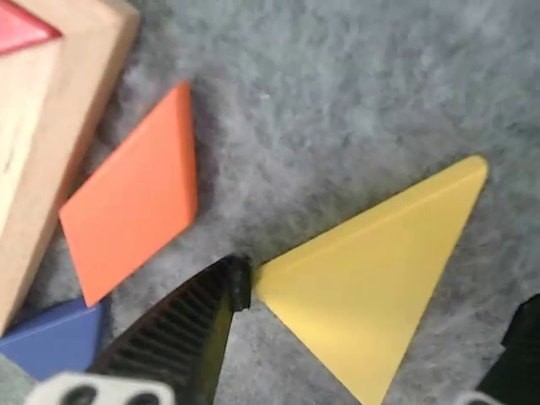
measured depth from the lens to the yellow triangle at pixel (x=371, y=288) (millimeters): 107
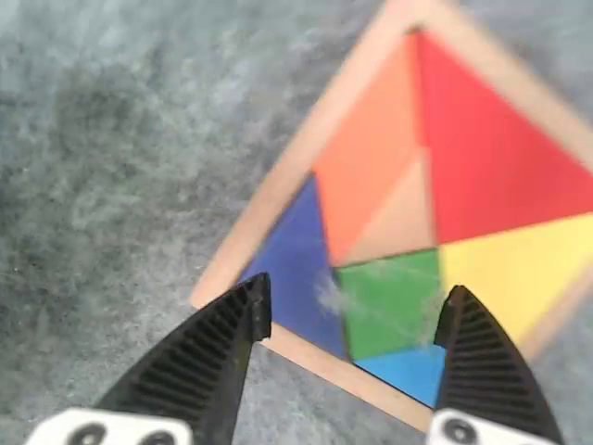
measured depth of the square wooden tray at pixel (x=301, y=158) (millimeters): 143
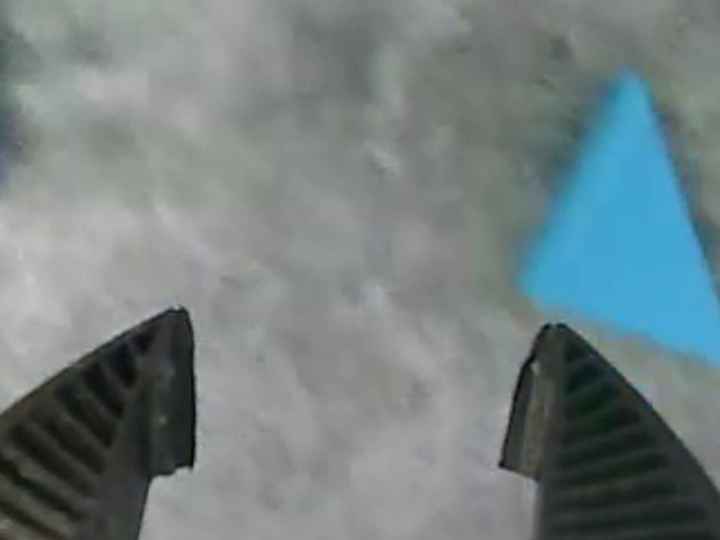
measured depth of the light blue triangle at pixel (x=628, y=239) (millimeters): 147
